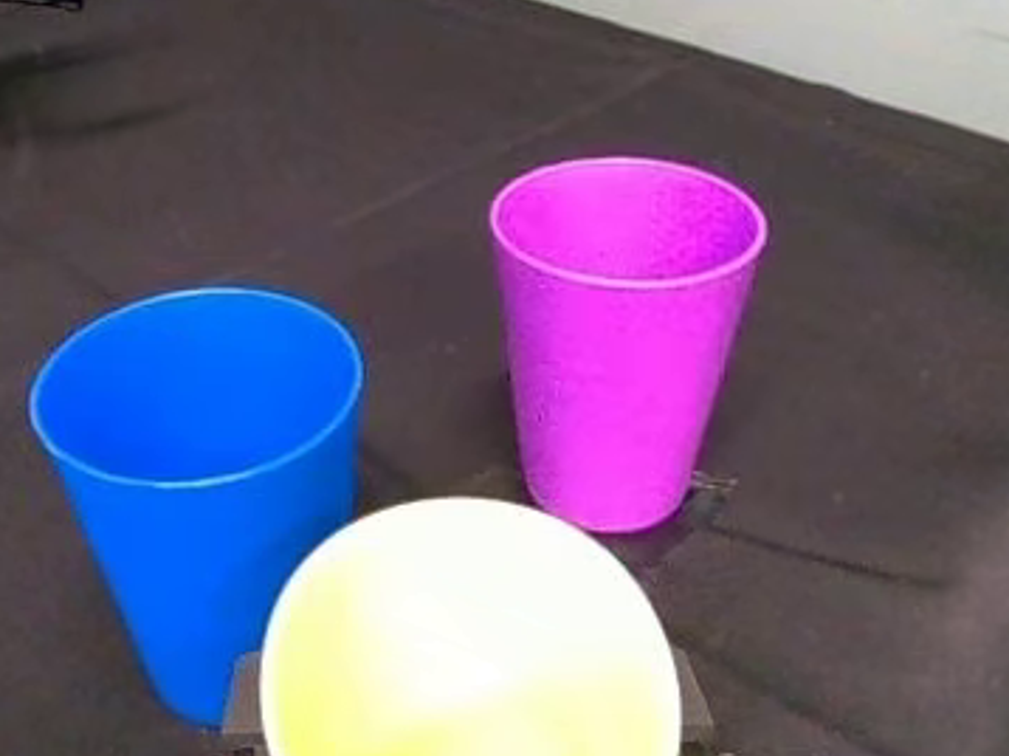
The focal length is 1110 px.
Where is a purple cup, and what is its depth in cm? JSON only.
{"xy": [627, 258], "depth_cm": 30.4}
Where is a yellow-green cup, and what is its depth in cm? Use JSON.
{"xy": [426, 605], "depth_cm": 17.8}
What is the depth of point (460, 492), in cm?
30.6
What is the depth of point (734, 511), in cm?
29.5
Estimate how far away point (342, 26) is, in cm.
61.6
